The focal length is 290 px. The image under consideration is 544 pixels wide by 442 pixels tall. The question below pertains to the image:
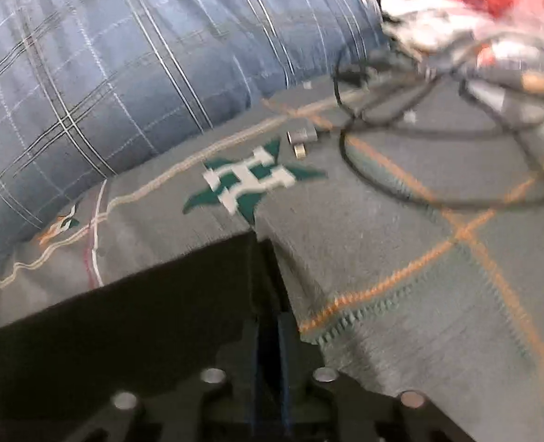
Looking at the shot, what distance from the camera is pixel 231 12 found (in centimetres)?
30.7

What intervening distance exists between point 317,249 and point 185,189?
129 millimetres

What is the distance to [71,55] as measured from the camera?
26.1cm

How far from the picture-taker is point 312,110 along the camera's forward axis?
0.908ft

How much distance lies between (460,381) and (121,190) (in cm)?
32.9

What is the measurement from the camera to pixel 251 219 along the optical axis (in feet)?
0.61

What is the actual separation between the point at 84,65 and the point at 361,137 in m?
0.35

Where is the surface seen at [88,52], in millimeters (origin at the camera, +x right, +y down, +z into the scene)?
(-233, -226, 268)

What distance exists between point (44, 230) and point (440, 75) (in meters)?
0.57

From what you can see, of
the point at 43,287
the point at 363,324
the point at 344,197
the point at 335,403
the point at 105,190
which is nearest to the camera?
the point at 335,403

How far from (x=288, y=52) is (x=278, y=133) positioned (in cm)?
18.9

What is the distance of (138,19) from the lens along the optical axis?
0.897 ft

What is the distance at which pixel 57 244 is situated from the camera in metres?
0.25

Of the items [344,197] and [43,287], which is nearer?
[344,197]

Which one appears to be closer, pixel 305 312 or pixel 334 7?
pixel 305 312

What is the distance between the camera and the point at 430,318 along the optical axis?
0.12 m

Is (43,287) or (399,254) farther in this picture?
(43,287)

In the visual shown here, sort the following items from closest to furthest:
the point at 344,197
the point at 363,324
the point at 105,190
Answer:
the point at 363,324 → the point at 344,197 → the point at 105,190

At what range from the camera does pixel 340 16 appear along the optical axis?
1.140 feet

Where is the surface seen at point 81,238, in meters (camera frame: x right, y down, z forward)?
(-0.189, 0.014, 0.238)

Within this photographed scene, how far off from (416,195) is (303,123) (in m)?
0.13

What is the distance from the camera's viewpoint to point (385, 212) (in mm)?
165

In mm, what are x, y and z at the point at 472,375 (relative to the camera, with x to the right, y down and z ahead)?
(94, 68, 94)
